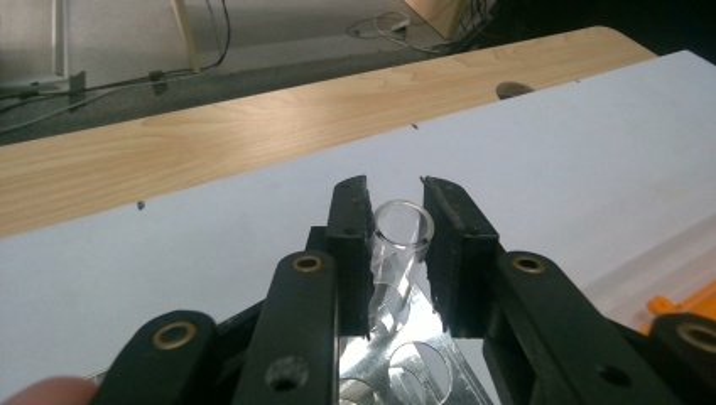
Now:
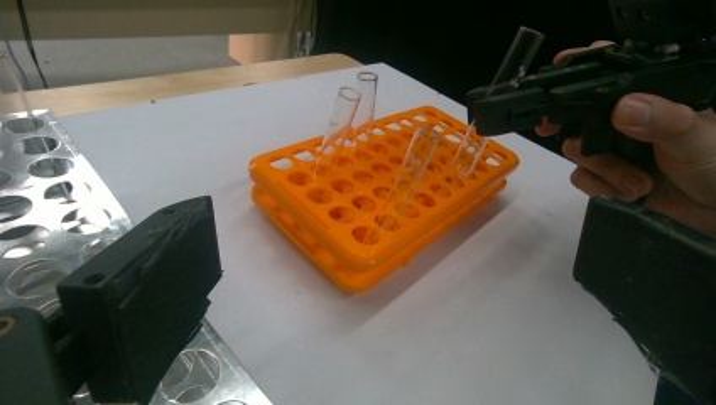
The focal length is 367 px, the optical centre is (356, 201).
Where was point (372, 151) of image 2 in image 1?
out of view
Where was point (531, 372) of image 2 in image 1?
out of view
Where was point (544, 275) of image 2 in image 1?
out of view
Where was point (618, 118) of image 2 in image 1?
out of view
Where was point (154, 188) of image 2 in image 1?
hidden
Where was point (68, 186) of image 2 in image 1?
out of view
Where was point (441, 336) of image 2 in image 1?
out of view
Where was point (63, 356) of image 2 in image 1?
on the gripper
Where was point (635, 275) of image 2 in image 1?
on the gripper
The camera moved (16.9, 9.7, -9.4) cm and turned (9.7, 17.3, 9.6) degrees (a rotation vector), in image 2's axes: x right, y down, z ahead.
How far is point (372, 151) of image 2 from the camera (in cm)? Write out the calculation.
Match in image 1: out of view, so can't triangulate
Depth ~ 31.6 cm
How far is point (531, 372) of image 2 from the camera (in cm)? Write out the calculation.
Match in image 1: out of view, so can't triangulate
Depth ~ 23.7 cm
